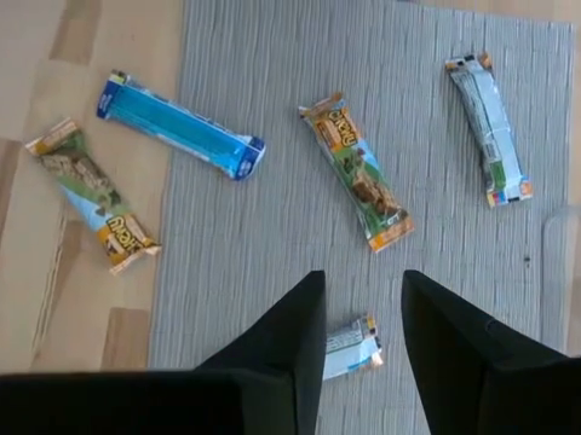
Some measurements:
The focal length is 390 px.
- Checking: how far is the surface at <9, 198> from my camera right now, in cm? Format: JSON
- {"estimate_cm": 32.8}
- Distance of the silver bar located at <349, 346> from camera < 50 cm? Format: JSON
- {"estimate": true}
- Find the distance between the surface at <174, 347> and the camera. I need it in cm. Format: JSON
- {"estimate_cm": 32.4}
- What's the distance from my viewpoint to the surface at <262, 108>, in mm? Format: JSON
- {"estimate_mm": 340}
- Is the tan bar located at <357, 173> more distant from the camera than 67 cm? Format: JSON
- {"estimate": false}
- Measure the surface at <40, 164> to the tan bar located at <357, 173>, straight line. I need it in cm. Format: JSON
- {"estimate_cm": 25.4}
